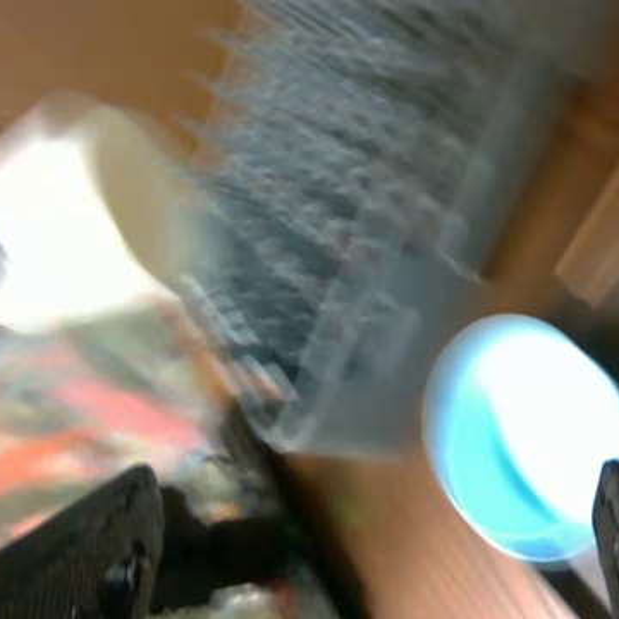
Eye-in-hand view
The planar move that aligns the end effector with the dish rack seen at (x=392, y=95) is 19 mm right and 38 mm up.
The gripper's remaining advance to be level with the dish rack seen at (x=392, y=95) is 438 mm.
